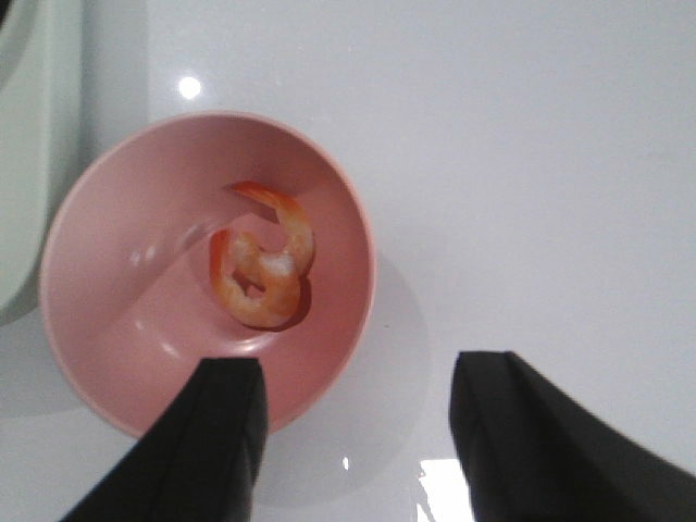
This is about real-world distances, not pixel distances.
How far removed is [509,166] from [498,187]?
1.2 centimetres

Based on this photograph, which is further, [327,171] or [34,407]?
[34,407]

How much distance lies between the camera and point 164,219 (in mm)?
246

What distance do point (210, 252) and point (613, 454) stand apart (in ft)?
0.68

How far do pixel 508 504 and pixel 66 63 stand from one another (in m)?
0.26

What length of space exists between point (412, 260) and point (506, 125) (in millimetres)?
86

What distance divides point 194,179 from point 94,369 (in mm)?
90

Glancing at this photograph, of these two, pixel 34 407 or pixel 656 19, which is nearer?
pixel 34 407

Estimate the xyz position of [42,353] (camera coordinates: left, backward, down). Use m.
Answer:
(0.149, -0.267, 0.052)

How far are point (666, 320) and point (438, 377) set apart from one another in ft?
0.37

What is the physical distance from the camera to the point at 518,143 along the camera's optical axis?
275 mm

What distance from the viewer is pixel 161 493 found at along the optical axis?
2.96 inches

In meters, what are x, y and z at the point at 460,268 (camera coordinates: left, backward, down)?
(-0.057, -0.265, 0.010)

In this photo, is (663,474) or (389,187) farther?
(389,187)

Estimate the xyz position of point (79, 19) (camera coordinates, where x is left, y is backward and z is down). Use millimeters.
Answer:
(133, -270, -115)

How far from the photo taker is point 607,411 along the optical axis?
0.25 m

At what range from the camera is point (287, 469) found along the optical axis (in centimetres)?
25.3

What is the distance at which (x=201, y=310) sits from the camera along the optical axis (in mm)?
254

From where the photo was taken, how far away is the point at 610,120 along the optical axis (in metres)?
0.28

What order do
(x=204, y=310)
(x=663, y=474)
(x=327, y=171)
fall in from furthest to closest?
(x=204, y=310)
(x=327, y=171)
(x=663, y=474)

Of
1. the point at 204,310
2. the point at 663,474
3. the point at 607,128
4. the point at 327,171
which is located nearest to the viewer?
the point at 663,474

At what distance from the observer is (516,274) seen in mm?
264

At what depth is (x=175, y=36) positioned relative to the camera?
293 mm
